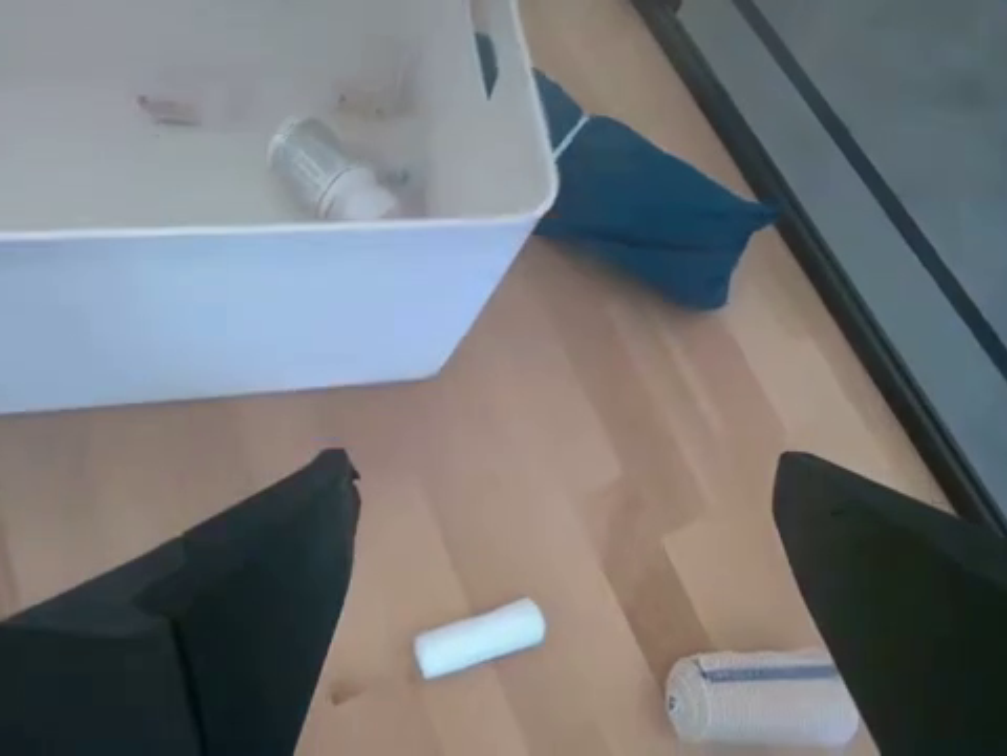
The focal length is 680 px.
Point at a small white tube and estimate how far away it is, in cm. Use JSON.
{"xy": [479, 635], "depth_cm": 40.1}
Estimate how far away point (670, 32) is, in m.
0.656
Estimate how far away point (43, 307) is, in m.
0.284
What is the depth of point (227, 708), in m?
0.071
